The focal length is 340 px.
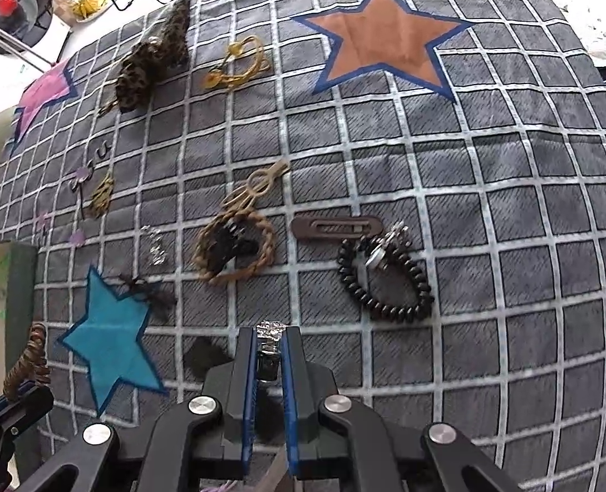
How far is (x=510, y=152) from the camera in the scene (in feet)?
0.65

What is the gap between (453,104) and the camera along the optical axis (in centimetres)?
21.5

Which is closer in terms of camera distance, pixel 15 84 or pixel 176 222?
pixel 176 222

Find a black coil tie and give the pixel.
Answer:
[386,285]

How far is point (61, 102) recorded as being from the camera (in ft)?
1.15

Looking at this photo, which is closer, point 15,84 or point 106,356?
point 106,356

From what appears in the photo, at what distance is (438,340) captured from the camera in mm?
186

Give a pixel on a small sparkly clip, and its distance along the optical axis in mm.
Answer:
(269, 335), 127 mm

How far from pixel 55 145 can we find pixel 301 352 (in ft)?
1.33

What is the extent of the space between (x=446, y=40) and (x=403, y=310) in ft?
0.71

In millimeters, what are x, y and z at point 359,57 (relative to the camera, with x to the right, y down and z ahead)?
(49, -150, 242)

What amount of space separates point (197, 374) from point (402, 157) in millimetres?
201

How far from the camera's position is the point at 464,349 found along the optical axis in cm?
18.1

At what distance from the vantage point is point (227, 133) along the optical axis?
0.832ft

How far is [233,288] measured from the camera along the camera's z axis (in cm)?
22.6

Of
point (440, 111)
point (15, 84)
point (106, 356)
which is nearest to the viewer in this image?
point (440, 111)

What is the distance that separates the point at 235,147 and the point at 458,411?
0.24 metres

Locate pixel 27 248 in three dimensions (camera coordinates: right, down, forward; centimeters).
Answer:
(-29.2, 0.1, 28.0)

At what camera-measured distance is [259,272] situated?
0.733 ft
